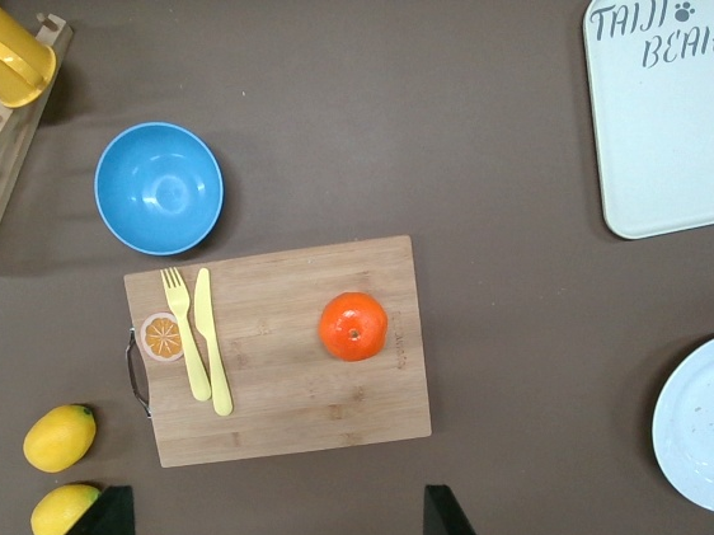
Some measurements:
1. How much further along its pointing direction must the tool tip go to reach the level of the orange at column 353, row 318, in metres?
0.344 metres along the approach axis.
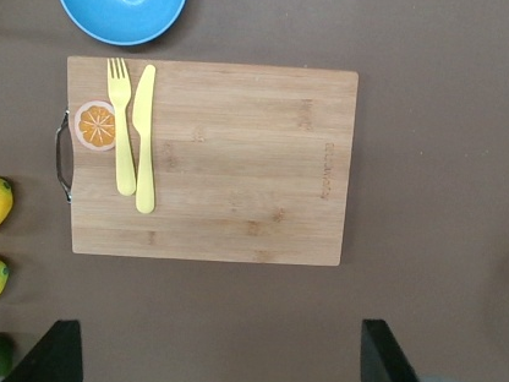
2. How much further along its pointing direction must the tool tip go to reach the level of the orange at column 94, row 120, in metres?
0.385 metres along the approach axis.
